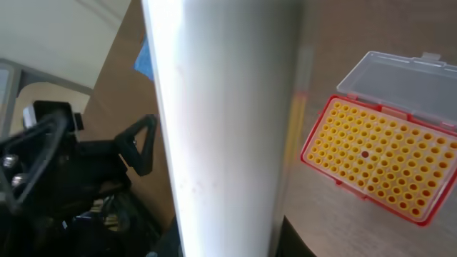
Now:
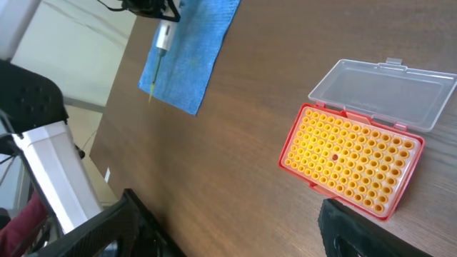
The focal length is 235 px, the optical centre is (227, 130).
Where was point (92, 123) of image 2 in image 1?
[78, 105]
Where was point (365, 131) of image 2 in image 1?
[404, 128]
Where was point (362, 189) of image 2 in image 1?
[397, 190]
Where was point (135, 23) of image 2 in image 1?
[133, 0]
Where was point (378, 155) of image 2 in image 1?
[417, 155]
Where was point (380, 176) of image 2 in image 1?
[419, 178]
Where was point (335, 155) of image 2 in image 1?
[365, 153]
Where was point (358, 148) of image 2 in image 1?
[394, 146]
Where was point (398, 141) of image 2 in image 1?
[442, 141]
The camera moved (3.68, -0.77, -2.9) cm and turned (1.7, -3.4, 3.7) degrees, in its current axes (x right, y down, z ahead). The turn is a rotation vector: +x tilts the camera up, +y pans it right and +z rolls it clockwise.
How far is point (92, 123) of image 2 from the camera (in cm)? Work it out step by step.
Match in image 1: (78, 105)
Lens distortion: small
Corrected for the turn = (78, 105) rotated by (-1.7, 3.4, -3.7) degrees = (96, 122)
Disparity in x = 96 - 92 = 4 px, too small to triangulate
Estimated depth ~ 171.0 cm
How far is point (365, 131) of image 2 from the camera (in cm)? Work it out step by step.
Match in image 1: (404, 128)
Lens distortion: small
Corrected for the turn = (404, 128) rotated by (-1.7, 3.4, -3.7) degrees = (426, 123)
Disparity in x = 426 - 365 = 61 px
Pixels from centre = 426 - 227 = 199 px
Depth = (focal length * move right - pixels from centre * move ahead) / disparity = (235 * 3.68 - 199 * (-2.9)) / 61 = (864.8 - (-577.1)) / 61 = 1441.9 / 61 = 23.6 cm
